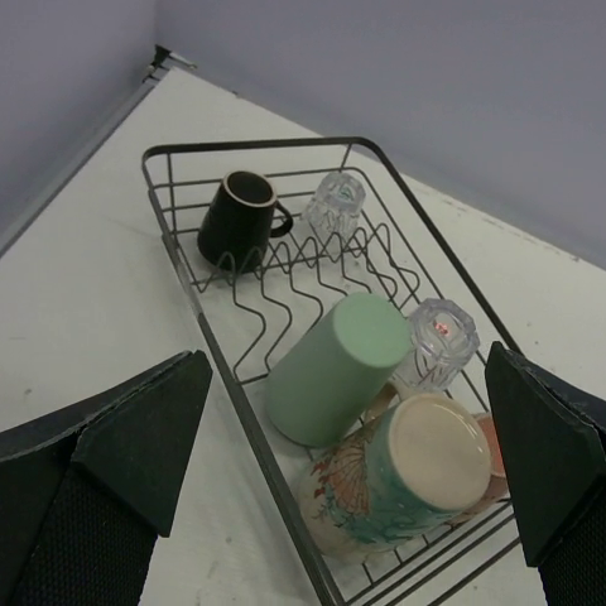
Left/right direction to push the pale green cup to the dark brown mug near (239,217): left.
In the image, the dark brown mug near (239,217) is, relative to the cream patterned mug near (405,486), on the left.
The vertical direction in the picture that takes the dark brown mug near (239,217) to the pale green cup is down.
